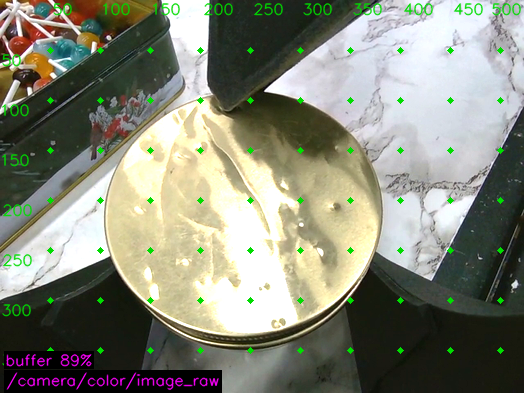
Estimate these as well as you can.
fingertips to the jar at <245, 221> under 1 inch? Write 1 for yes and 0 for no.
0
